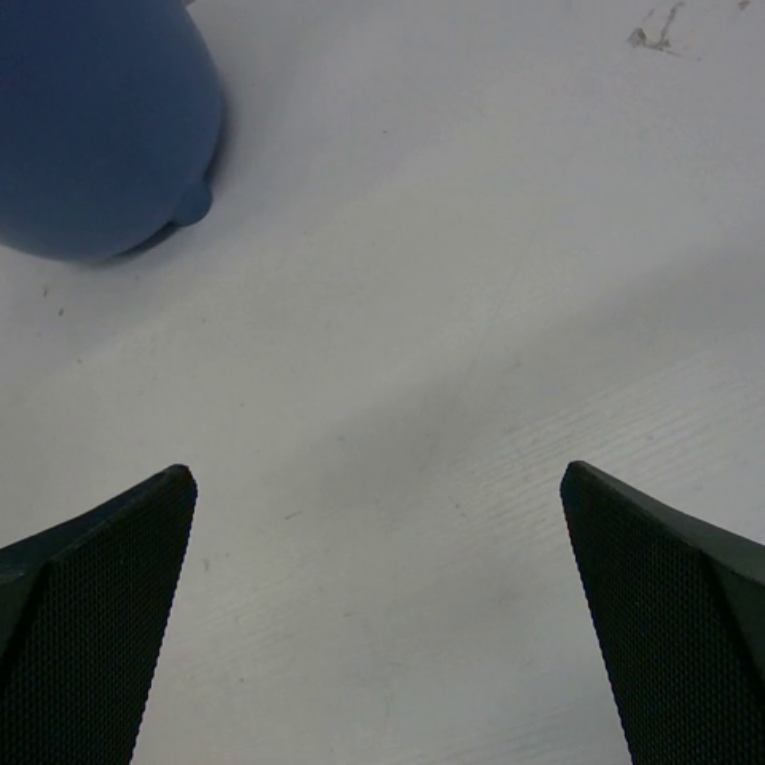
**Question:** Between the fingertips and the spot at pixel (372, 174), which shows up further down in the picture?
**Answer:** the fingertips

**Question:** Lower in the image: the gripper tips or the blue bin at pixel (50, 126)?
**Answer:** the gripper tips

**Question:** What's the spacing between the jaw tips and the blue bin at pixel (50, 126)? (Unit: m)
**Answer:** 0.292

